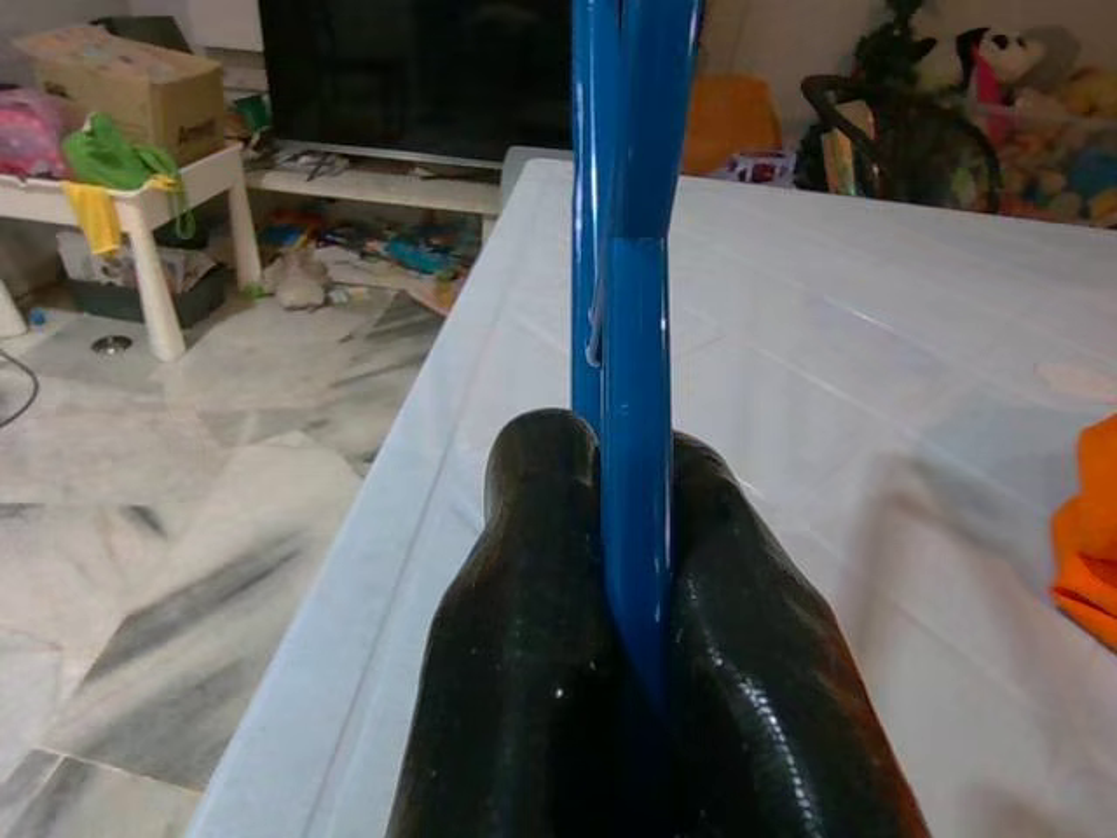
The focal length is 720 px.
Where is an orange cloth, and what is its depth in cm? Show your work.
Location: (1084, 528)
Edge pixels: (1083, 432), (1083, 625)
Apparent size = 625 - 432 = 193 px
True size ≈ 7.2 cm
Distance from the camera = focal length × true size / apparent size = 720 × 7.2 / 193 = 26.9 cm
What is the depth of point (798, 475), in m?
0.317
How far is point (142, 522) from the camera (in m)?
1.236
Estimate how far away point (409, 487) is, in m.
0.282
